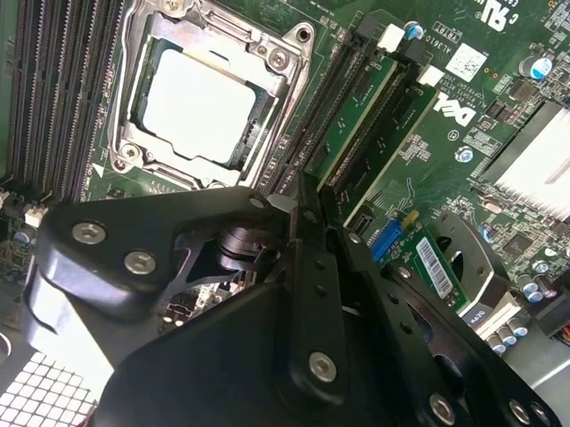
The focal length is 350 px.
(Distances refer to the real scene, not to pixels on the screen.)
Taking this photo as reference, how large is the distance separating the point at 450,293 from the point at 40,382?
0.213 metres

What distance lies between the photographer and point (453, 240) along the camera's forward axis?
0.146 metres

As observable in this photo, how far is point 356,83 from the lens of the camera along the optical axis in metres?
0.153

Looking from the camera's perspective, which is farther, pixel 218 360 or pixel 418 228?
pixel 418 228

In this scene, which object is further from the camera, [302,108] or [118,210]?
[302,108]

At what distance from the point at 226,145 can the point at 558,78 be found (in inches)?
5.81

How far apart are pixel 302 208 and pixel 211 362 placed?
0.075 metres

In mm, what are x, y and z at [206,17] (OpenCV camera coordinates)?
(-31, -77, 139)

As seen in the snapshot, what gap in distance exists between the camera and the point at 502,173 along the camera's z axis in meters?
0.160

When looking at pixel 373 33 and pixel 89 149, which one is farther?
pixel 89 149

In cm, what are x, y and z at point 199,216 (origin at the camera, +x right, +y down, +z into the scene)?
(-2.3, 0.2, 9.7)

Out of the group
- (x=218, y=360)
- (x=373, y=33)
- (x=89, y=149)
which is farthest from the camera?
(x=89, y=149)

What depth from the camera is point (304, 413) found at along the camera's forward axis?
0.200ft

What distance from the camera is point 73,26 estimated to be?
145 millimetres

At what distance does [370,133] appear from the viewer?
0.163 m

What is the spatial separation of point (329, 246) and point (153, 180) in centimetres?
10.5

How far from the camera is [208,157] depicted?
0.169 metres

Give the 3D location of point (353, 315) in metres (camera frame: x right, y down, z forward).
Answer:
(0.019, 0.028, 0.095)

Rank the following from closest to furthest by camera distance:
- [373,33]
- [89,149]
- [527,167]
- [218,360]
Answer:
[218,360]
[373,33]
[527,167]
[89,149]

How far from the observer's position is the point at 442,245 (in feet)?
0.510

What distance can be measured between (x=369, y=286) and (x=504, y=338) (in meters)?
0.175

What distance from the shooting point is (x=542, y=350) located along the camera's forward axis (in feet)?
0.692

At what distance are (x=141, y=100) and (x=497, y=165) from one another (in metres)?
0.167
